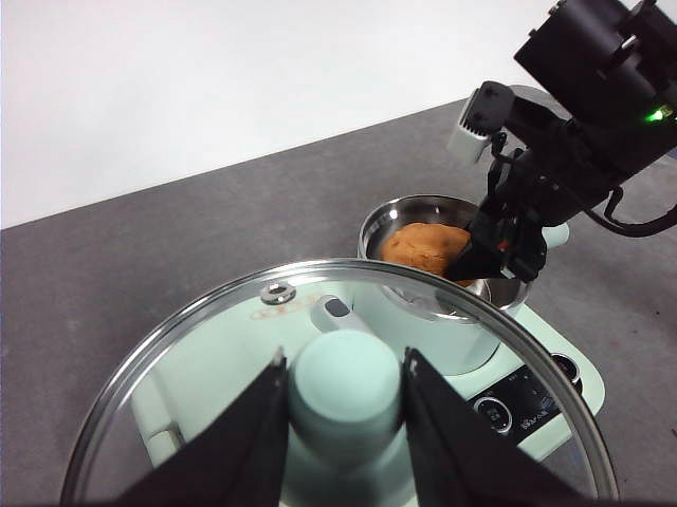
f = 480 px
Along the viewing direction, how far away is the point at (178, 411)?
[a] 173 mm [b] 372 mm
[b]
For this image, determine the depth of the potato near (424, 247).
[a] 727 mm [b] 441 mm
[b]
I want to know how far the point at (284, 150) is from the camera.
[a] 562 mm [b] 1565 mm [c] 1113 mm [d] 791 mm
[d]
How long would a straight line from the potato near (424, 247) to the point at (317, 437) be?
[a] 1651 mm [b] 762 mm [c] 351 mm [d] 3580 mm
[c]
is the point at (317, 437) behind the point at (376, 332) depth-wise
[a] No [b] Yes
[a]
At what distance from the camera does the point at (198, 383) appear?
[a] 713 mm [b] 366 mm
[b]
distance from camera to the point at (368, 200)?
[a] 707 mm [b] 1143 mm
[a]
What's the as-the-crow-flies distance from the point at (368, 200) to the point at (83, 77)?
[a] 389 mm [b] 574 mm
[a]
